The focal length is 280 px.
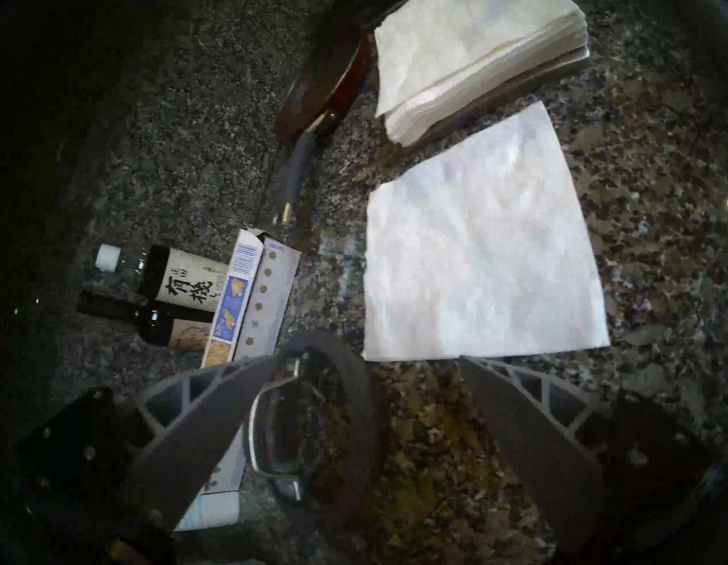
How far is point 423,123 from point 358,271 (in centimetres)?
13.7

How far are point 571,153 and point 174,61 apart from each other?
0.562 metres

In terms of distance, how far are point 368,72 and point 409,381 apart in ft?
1.290

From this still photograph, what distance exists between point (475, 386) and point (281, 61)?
0.657 metres

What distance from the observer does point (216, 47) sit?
1.357 ft

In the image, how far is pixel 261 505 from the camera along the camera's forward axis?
281mm

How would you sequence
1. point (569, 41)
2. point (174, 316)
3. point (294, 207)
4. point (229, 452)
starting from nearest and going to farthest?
point (569, 41) → point (294, 207) → point (229, 452) → point (174, 316)

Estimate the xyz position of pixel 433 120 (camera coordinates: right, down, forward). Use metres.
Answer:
(0.055, -0.127, 0.211)

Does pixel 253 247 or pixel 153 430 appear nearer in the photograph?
pixel 153 430

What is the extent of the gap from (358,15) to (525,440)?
601 millimetres

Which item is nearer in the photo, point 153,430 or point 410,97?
point 153,430

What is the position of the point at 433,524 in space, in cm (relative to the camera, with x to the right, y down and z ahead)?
(4.3, 15.1, 15.5)

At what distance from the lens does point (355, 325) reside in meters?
0.250

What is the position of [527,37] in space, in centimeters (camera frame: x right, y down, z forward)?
(9.9, -14.9, 13.8)

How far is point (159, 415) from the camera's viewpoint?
0.221 ft

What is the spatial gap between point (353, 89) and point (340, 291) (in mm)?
266

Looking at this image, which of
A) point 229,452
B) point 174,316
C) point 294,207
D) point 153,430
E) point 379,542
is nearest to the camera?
point 153,430

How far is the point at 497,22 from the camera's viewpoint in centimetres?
15.6

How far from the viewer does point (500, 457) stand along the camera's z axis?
142 mm

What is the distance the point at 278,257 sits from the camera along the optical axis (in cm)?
32.8

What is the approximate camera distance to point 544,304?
147mm

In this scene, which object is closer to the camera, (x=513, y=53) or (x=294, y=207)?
(x=513, y=53)

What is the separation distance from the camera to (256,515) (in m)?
0.283
